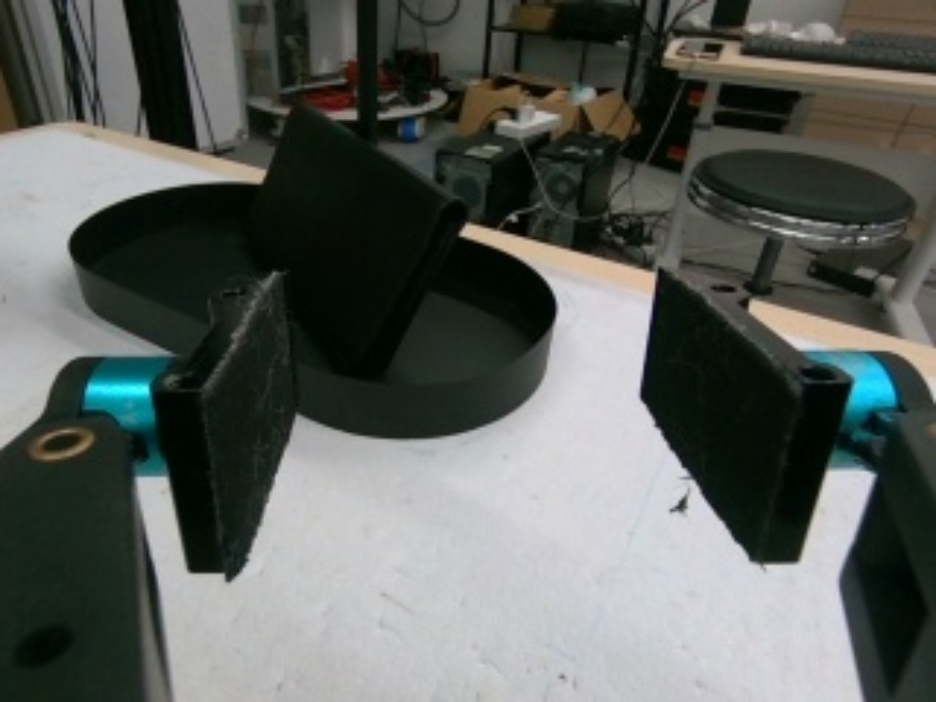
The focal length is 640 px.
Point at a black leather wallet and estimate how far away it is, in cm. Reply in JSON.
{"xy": [355, 223], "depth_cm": 32.3}
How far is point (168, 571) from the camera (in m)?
0.215
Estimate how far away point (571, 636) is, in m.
0.199
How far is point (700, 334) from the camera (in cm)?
9.7
